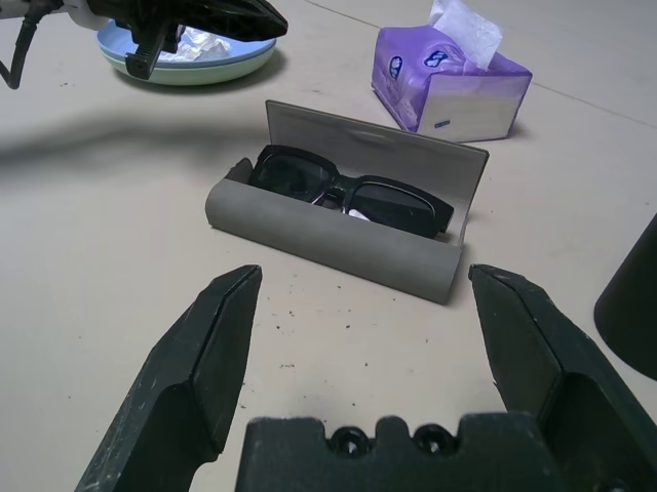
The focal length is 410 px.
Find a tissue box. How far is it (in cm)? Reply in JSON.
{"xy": [453, 107], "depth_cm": 33.0}
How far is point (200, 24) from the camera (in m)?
0.267
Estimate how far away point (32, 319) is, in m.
0.194
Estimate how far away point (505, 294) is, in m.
0.103
